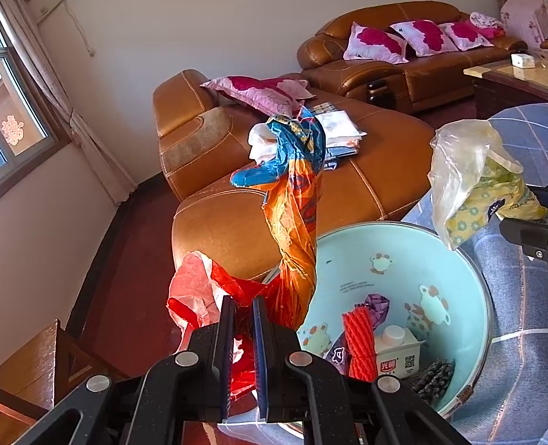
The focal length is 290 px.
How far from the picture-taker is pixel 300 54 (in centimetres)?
217.7

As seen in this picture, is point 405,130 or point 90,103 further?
point 90,103

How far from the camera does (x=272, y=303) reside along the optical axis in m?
0.126

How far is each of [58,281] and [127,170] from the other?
54.95 inches

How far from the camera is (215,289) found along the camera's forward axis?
0.124m

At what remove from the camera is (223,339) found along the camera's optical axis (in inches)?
3.36

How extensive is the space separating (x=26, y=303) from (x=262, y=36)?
8.528ft

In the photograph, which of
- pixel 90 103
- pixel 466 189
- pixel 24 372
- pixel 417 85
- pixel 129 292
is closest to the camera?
pixel 466 189

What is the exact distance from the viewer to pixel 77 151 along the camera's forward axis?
1.901m

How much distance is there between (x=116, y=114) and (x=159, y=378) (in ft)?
8.735

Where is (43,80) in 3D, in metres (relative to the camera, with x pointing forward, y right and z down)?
(1.495, -1.764, -1.170)

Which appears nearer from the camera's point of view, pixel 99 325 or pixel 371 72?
pixel 99 325

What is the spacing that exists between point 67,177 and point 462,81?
9.945 feet

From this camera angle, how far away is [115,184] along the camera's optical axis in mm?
2191

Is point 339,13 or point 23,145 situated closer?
point 23,145

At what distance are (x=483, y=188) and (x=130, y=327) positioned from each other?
1467mm

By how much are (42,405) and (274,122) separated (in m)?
0.757

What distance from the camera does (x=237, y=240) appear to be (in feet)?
2.622

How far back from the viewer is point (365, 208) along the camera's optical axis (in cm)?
76.0

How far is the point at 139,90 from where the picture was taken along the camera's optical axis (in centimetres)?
209.6

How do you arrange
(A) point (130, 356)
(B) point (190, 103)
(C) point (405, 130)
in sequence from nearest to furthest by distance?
(C) point (405, 130) < (A) point (130, 356) < (B) point (190, 103)

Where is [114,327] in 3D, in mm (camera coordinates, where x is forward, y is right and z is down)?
(1249, -819, 545)

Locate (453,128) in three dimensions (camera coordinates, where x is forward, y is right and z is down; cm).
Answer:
(11.3, 8.8, -4.5)
